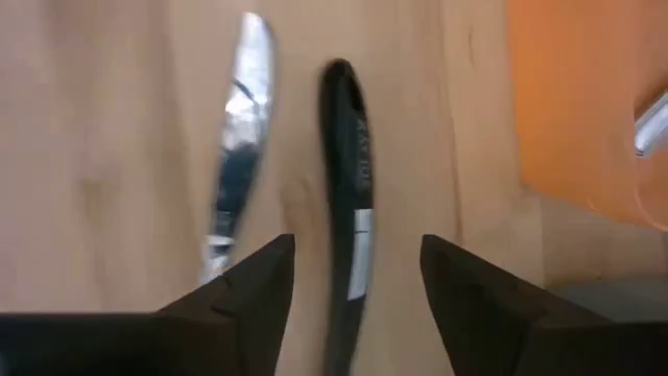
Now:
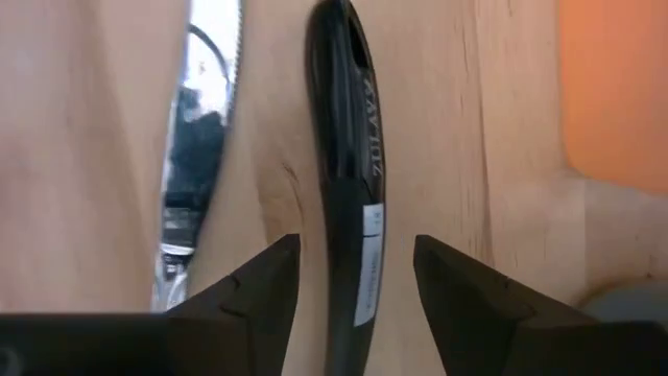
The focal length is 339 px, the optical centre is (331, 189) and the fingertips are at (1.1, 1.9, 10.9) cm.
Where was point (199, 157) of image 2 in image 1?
[236, 175]
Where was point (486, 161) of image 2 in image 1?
[458, 177]
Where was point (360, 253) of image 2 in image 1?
[352, 245]
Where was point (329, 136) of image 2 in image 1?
[332, 160]
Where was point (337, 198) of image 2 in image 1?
[338, 202]
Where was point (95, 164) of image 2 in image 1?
[164, 177]
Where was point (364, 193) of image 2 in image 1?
[356, 202]
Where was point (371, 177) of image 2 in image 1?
[361, 189]
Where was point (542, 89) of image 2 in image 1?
[501, 123]
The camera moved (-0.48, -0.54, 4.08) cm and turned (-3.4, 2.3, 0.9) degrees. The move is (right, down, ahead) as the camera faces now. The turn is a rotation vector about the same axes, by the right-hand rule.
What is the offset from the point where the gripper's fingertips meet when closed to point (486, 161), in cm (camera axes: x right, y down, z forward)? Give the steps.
In image 1: (458, 177)
Lens distortion: small
Without the rotation = (458, 177) rotated by (3.4, -2.3, -0.9) degrees = (443, 155)
Parallax in x = 443 - 486 = -43 px
Pixels from centre = 443 - 331 = 112 px
Depth = (focal length * move right - pixels from centre * move ahead) / parallax = (339 * (-0.48) - 112 * 4.08) / (-43) = (-162.72 - 456.96) / (-43) = -619.68 / (-43) = 14.4 cm
Right of the camera = (x - centre x) * depth / focal length = (486 - 331) * 14.4 / 339 = 6.6 cm
Down from the camera = (y - centre y) * depth / focal length = (161 - 189) * 14.4 / 339 = -1.2 cm
From the fingertips = (right, down, depth) - fingertips = (6.6, -1.2, 14.4) - (1.1, 1.9, 10.9) = (5.5, -3.1, 3.5) cm
Between the fingers? no
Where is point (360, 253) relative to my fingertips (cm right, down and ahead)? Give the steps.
In image 1: (352, 245)
Lens distortion: small
Without the rotation = (352, 245) rotated by (3.4, -2.3, -0.9) degrees = (339, 224)
Parallax in y = 224 - 253 = -29 px
Pixels from centre = 224 - 189 = 35 px
Depth = (focal length * move down - pixels from centre * move ahead) / parallax = (339 * (-0.54) - 35 * 4.08) / (-29) = (-183.06 - 142.8) / (-29) = -325.86 / (-29) = 11.2 cm
Right of the camera = (x - centre x) * depth / focal length = (360 - 331) * 11.2 / 339 = 1.0 cm
Down from the camera = (y - centre y) * depth / focal length = (253 - 189) * 11.2 / 339 = 2.1 cm
From the fingertips = (right, down, depth) - fingertips = (1.0, 2.1, 11.2) - (1.1, 1.9, 10.9) = (-0.1, 0.2, 0.3) cm
Between the fingers? yes
